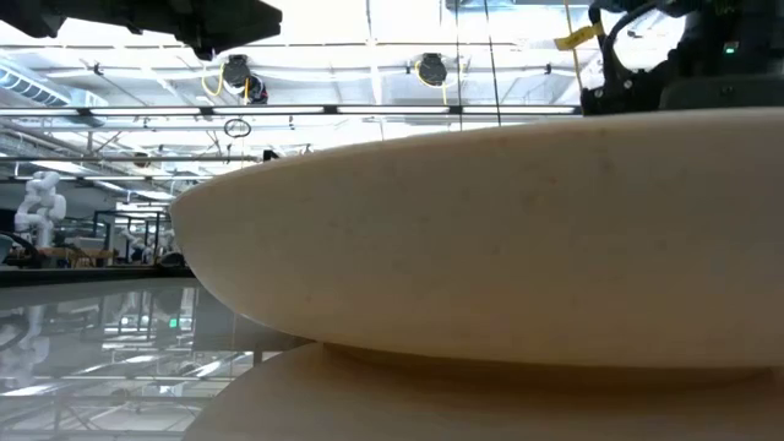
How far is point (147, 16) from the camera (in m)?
0.378
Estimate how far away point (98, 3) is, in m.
0.363
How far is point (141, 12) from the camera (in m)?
0.375
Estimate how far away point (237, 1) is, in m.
0.386
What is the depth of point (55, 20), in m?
0.372
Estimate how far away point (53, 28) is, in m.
0.369
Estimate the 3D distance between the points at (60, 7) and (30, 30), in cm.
6.6
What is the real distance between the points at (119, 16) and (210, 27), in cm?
7.9
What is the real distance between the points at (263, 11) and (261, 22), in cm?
1.1
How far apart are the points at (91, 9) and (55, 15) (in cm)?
3.8
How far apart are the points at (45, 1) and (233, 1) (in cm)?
15.9
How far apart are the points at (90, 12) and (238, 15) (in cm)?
13.2
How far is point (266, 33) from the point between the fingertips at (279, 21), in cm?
2.4
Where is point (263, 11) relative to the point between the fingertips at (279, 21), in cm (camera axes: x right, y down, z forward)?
-0.8, 0.5, -3.0
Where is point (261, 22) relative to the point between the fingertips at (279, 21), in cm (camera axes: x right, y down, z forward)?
-1.1, 1.4, -2.6
